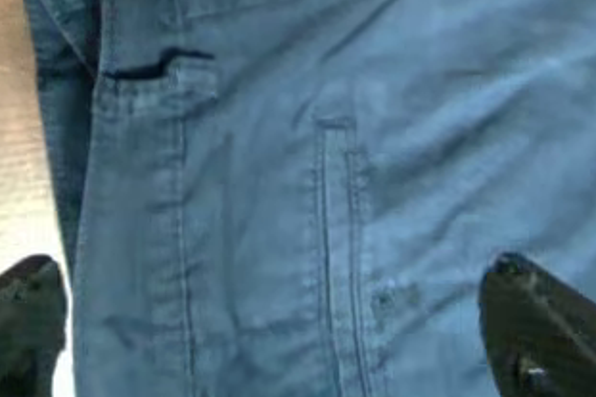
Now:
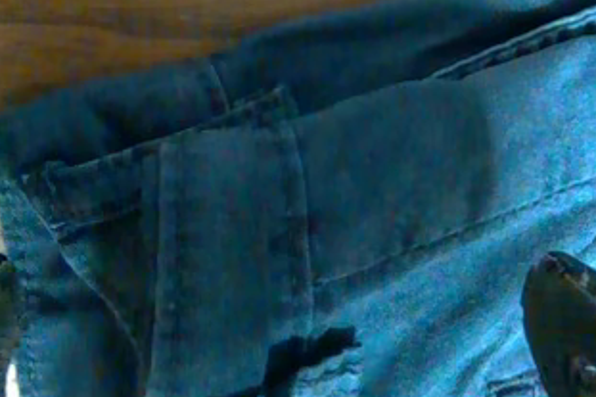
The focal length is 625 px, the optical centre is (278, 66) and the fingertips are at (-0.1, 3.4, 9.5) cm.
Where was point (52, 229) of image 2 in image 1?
[55, 16]
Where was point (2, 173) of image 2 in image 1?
out of view
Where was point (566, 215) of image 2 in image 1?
[338, 3]
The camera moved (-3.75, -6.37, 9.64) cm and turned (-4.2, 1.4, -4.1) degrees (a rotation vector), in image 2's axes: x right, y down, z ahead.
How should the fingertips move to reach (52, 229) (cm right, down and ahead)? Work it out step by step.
Match in image 1: (55, 16)
Lens distortion: small
Without the rotation = (55, 16) rotated by (4.2, -1.4, 4.1) degrees = (41, -48)
Parallax in y = -48 - 229 = -277 px
Pixels from centre = -48 - 66 = -114 px
Depth = (focal length * move down - pixels from centre * move ahead) / parallax = (625 * (-6.37) - (-114) * 9.64) / (-277) = (-3981.25 - (-1098.96)) / (-277) = -2882.29 / (-277) = 10.4 cm
Right of the camera = (x - centre x) * depth / focal length = (52 - 278) * 10.4 / 625 = -3.8 cm
Down from the camera = (y - centre y) * depth / focal length = (229 - 66) * 10.4 / 625 = 2.7 cm
From the fingertips = (right, down, depth) - fingertips = (-3.8, 2.7, 10.4) - (-0.1, 3.4, 9.5) = (-3.7, -0.7, 0.9) cm
Is that point where the fingertips would close? maybe
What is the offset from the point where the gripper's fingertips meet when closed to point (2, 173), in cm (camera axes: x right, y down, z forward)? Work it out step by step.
Match in image 1: out of view, so can't triangulate
Depth by eye ~ 11.0 cm
Right of the camera = (x - centre x) * depth / focal length = (2 - 278) * 11.0 / 625 = -4.9 cm
Down from the camera = (y - centre y) * depth / focal length = (173 - 66) * 11.0 / 625 = 1.9 cm
From the fingertips = (right, down, depth) - fingertips = (-4.9, 1.9, 11.0) - (-0.1, 3.4, 9.5) = (-4.8, -1.5, 1.5) cm
Is that point where the fingertips would close? no
